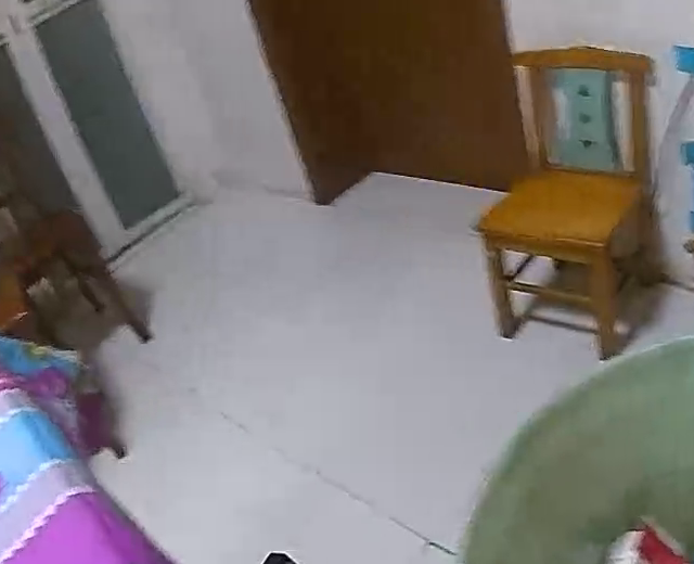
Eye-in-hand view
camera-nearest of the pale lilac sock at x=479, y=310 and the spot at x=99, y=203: No pale lilac sock in this image
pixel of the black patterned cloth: Not in this picture
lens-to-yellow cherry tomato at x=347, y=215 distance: Not in the image
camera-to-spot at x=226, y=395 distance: 1.43 m
